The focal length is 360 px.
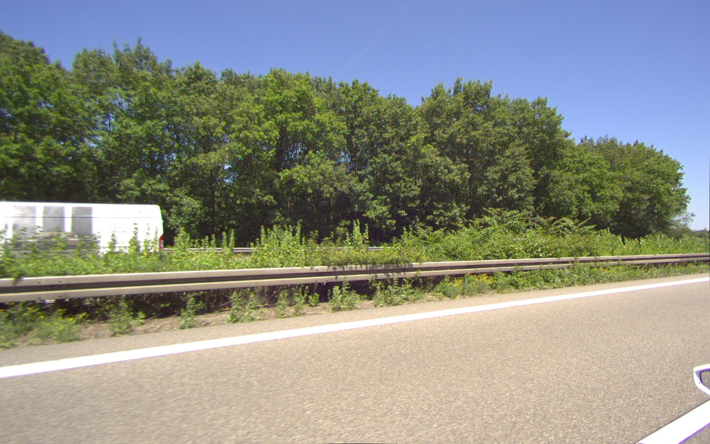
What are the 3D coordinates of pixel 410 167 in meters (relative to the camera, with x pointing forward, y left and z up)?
(41.68, -6.08, 6.24)

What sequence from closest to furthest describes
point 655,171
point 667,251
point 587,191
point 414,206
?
point 667,251 → point 414,206 → point 587,191 → point 655,171

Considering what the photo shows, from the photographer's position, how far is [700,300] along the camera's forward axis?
311 inches

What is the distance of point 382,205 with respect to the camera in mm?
38338

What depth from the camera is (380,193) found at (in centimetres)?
3851

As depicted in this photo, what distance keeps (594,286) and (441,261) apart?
4.19 m

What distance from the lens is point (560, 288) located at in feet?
28.5

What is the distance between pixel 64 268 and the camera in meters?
5.06

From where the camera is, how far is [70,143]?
28.3 meters

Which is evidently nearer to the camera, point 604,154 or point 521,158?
point 521,158

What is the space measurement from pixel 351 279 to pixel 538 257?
572cm

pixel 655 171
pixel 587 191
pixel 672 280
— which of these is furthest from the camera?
pixel 655 171

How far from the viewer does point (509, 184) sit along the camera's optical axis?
43.2 meters

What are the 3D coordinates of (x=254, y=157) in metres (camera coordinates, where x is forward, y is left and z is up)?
(34.06, 9.69, 6.08)

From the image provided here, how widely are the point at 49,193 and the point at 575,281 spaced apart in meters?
42.7

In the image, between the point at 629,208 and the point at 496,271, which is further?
the point at 629,208

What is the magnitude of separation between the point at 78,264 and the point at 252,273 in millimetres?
2513

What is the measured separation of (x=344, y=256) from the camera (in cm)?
717

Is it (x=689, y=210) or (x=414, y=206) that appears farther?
(x=689, y=210)

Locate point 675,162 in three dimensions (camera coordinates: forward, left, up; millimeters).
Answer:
(62896, -54818, 10310)

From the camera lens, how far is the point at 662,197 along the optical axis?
57289mm

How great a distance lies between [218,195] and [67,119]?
12707 mm

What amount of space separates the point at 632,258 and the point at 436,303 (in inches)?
414
